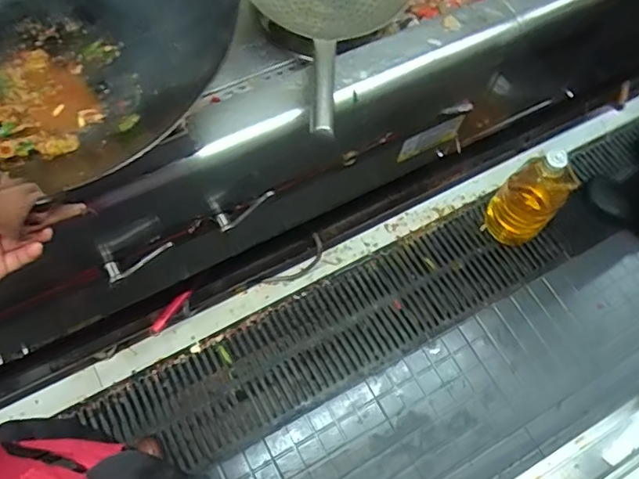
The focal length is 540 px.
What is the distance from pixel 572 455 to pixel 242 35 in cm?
109.6

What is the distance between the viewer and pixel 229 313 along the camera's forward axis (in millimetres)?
1478

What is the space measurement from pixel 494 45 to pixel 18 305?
906mm

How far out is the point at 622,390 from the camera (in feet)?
4.881

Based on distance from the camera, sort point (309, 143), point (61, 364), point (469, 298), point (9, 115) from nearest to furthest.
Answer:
1. point (9, 115)
2. point (309, 143)
3. point (61, 364)
4. point (469, 298)

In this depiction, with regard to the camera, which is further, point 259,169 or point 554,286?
point 554,286

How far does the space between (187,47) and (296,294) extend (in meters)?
0.953

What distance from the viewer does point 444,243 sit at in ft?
5.410

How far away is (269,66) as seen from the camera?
909mm

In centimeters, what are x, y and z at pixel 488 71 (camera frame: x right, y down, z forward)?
(32.1, -31.9, 103.6)

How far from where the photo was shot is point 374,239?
160.6 cm

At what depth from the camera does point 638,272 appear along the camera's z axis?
1669 mm

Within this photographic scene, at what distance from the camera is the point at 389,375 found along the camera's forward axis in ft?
4.728

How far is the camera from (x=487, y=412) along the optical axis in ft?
4.711

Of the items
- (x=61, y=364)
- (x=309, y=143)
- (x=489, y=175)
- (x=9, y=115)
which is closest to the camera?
(x=9, y=115)

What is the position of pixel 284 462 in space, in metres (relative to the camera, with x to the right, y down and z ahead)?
(-0.086, 0.552, 1.351)

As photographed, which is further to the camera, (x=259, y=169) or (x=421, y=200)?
(x=421, y=200)

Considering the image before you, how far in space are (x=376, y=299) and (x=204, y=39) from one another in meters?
1.037

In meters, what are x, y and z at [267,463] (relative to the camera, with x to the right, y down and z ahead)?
(-0.128, 0.553, 1.342)

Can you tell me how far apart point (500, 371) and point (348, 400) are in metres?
0.434

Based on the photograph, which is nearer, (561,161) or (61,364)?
(61,364)

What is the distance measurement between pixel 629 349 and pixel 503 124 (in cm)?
74.6

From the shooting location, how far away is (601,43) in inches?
49.69
